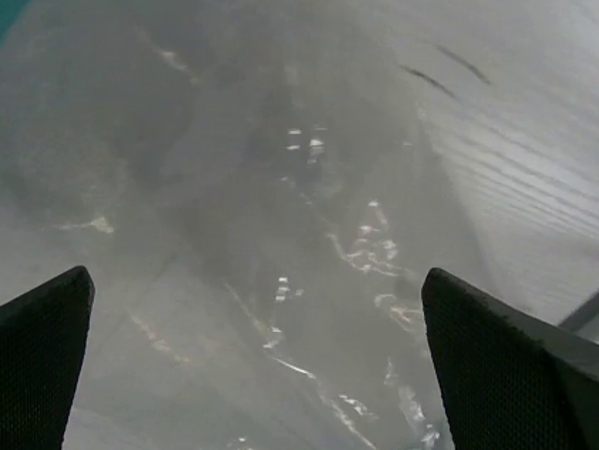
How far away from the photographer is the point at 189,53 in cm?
15.8

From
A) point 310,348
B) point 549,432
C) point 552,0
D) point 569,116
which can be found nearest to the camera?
point 549,432

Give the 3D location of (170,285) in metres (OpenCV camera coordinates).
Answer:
(-0.050, 0.022, 0.208)

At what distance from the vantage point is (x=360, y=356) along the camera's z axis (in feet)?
0.85

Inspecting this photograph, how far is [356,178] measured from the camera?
19.8 cm

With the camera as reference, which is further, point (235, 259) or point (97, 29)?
point (235, 259)

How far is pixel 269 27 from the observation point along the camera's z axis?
0.16m

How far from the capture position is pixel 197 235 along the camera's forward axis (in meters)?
0.20

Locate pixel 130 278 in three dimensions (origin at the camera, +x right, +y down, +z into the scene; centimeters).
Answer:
(-6.4, 1.9, 20.2)

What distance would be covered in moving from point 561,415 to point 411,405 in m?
0.22

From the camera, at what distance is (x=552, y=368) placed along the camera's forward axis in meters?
0.09

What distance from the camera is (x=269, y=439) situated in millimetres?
287

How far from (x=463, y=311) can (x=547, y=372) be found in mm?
37

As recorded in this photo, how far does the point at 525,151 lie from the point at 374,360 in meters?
0.12

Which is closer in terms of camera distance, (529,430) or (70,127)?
(529,430)

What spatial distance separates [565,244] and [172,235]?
16.6cm

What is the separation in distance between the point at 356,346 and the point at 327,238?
0.223 ft

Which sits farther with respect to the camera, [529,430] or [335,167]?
[335,167]

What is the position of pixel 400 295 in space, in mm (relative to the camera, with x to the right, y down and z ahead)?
(42, 29, 241)

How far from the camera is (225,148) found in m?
0.18

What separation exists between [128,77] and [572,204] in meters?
0.18

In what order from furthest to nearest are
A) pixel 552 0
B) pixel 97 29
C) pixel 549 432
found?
pixel 552 0
pixel 97 29
pixel 549 432

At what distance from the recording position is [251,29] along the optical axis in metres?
0.16
